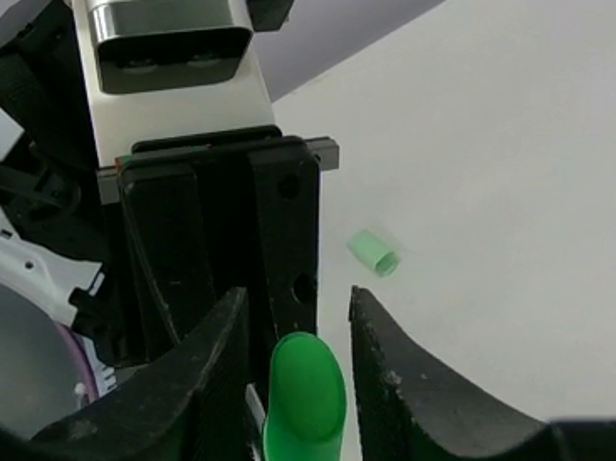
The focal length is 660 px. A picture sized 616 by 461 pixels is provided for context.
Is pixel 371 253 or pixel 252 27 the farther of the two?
pixel 371 253

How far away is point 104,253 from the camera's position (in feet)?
1.094

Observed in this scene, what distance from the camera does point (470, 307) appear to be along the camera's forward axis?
1.725 ft

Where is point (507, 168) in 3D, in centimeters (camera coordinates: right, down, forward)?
(18.1, -5.7, 59.6)

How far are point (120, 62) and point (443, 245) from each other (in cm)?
43.1

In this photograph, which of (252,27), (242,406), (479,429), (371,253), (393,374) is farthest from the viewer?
(371,253)

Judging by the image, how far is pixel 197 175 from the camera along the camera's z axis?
0.200 m

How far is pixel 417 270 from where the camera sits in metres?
0.561

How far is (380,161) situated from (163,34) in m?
0.497

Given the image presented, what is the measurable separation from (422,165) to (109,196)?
1.516ft

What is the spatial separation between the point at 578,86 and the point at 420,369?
0.603 m

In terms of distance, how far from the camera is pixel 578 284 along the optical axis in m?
0.509

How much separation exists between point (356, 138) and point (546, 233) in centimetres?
22.2

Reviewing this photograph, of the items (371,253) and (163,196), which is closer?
(163,196)

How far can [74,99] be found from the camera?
254 mm

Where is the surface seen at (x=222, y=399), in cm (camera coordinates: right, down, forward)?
(-1.3, 2.6, 10.1)

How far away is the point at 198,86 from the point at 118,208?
0.046m

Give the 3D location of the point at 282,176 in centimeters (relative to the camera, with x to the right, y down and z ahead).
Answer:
(-0.8, -1.6, 19.9)

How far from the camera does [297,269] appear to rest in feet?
0.672

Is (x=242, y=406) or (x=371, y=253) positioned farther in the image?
(x=371, y=253)

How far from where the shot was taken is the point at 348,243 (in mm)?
600

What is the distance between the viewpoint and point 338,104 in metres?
0.717

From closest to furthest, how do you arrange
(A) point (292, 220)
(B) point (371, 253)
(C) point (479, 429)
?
(C) point (479, 429), (A) point (292, 220), (B) point (371, 253)
